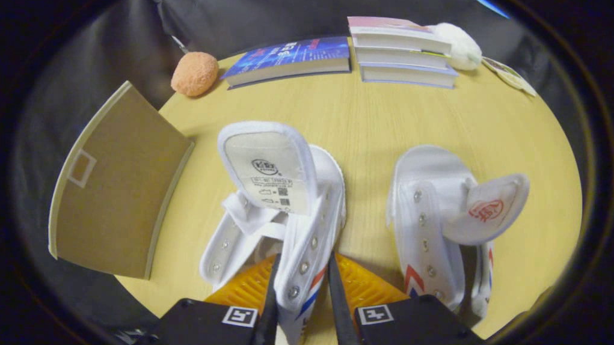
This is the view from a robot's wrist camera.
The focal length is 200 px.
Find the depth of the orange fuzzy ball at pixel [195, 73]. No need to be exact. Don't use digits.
fourteen inches
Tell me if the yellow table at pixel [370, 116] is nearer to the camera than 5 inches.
no
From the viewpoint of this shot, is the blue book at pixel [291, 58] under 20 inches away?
yes
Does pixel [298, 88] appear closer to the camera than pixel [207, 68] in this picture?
yes
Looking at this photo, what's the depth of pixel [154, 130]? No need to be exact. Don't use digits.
eight inches
